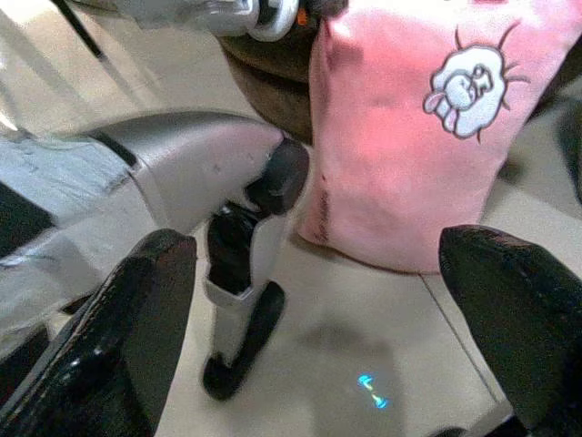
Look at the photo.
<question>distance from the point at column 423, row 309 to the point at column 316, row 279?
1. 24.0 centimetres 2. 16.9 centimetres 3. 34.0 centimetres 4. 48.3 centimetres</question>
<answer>2</answer>
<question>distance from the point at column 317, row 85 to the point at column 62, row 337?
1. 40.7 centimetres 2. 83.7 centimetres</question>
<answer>1</answer>
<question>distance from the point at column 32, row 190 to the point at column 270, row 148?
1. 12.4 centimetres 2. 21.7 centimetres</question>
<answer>2</answer>
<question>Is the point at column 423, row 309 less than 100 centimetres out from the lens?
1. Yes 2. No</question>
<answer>1</answer>
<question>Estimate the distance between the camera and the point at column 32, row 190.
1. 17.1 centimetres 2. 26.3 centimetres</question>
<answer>1</answer>
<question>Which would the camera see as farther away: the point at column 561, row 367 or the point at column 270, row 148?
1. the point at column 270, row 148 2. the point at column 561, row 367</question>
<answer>1</answer>
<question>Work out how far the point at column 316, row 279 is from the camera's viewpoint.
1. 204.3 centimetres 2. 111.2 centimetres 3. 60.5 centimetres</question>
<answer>3</answer>
